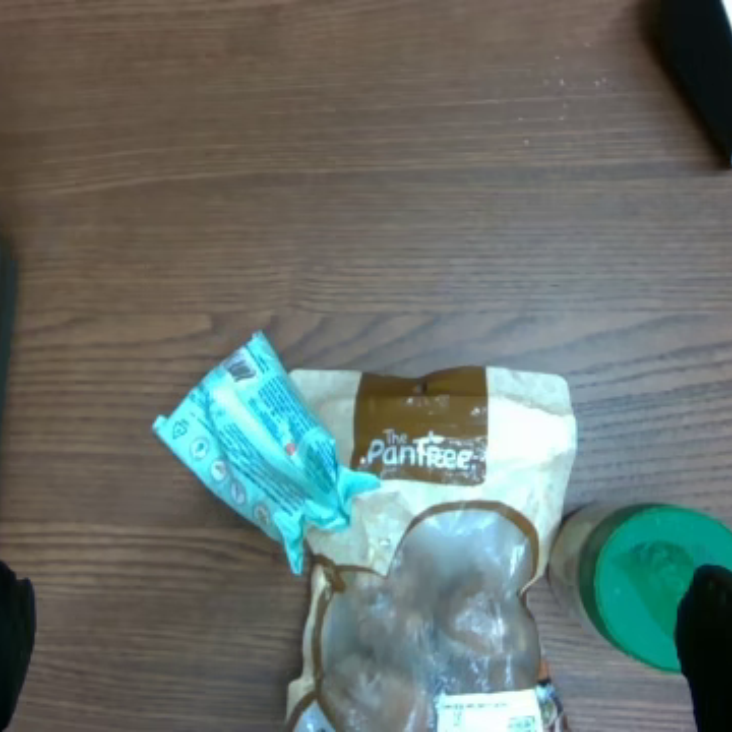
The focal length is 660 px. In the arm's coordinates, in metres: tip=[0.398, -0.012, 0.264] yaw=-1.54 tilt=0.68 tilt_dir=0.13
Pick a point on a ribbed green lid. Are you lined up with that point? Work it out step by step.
Ribbed green lid: pixel (653, 539)
Going straight down, the gripper lands at: (370, 539)
Error right in the picture: about 0.116 m
Error up in the picture: about 0.002 m
Picture right, in the arm's axes = (cos(yaw), sin(yaw)) = (cos(-1.54), sin(-1.54)) = (0.031, -1.000)
Picture up, in the arm's axes = (-sin(yaw), cos(yaw)) = (1.000, 0.031)
Move = error right * picture right + error up * picture up = 0.116 * (0.031, -1.000) + 0.002 * (1.000, 0.031) = (0.006, -0.116) m
Goal = tip + move = (0.398, -0.012) + (0.006, -0.116) = (0.404, -0.128) m
Length of the move = sqrt(0.006^2 + (-0.116)^2) = 0.116 m
Lined up (within 0.02 m)? 0.116 >= 0.02, so no
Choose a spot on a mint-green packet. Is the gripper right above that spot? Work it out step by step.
Mint-green packet: pixel (242, 434)
Going straight down, the gripper lands at: (370, 539)
Error right in the picture: about -0.063 m
Error up in the picture: about 0.051 m
Picture right, in the arm's axes = (cos(yaw), sin(yaw)) = (cos(-1.54), sin(-1.54)) = (0.031, -1.000)
Picture up, in the arm's axes = (-sin(yaw), cos(yaw)) = (1.000, 0.031)
Move = error right * picture right + error up * picture up = -0.063 * (0.031, -1.000) + 0.051 * (1.000, 0.031) = (0.049, 0.065) m
Goal = tip + move = (0.398, -0.012) + (0.049, 0.065) = (0.447, 0.053) m
Length of the move = sqrt(0.049^2 + 0.065^2) = 0.081 m
Lined up (within 0.02 m)? 0.081 >= 0.02, so no
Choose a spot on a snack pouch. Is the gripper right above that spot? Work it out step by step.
Snack pouch: pixel (423, 659)
Going straight down, the gripper lands at: (370, 539)
Error right in the picture: about 0.025 m
Error up in the picture: about -0.055 m
Picture right, in the arm's axes = (cos(yaw), sin(yaw)) = (cos(-1.54), sin(-1.54)) = (0.031, -1.000)
Picture up, in the arm's axes = (-sin(yaw), cos(yaw)) = (1.000, 0.031)
Move = error right * picture right + error up * picture up = 0.025 * (0.031, -1.000) + (-0.055) * (1.000, 0.031) = (-0.054, -0.027) m
Goal = tip + move = (0.398, -0.012) + (-0.054, -0.027) = (0.344, -0.039) m
Length of the move = sqrt((-0.054)^2 + (-0.027)^2) = 0.060 m
Lined up (within 0.02 m)? 0.060 >= 0.02, so no
